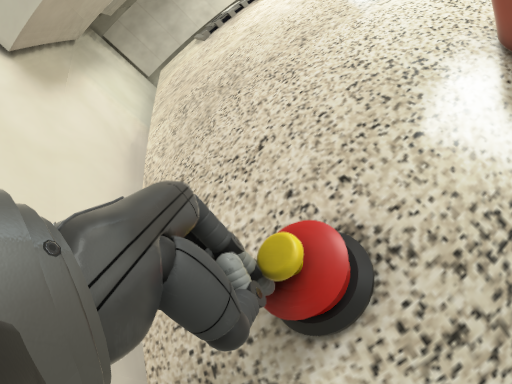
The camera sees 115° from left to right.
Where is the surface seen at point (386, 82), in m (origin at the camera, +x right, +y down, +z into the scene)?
(0.146, -0.123, 0.243)

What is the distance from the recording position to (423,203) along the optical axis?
0.157 meters

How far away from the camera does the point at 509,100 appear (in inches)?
5.31

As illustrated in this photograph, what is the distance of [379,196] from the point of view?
18.4 cm

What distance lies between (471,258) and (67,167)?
2.607 ft

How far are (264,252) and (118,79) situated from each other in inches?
68.09

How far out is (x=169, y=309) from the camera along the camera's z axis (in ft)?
0.234

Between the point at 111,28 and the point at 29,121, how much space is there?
175.3cm

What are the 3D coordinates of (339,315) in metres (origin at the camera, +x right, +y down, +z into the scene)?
(0.053, 0.078, 0.142)

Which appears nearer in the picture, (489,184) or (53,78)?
(489,184)

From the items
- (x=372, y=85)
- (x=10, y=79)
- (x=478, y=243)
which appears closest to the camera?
(x=478, y=243)

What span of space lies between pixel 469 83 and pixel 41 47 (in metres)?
1.433

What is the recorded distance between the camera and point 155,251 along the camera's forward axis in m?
0.066

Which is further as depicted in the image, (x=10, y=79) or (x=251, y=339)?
(x=10, y=79)

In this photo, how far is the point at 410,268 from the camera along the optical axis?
14.1 cm

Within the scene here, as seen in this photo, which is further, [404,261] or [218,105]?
[218,105]

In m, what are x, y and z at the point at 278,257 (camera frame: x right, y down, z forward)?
(0.012, 0.035, 0.132)

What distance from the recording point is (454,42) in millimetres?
204

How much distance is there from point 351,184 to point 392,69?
16.4cm

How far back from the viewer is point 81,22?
3.142 ft

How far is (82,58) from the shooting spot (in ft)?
3.561

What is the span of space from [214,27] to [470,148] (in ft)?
5.135

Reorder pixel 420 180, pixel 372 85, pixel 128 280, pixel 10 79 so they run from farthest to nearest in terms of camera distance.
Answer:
pixel 10 79 > pixel 372 85 > pixel 420 180 > pixel 128 280
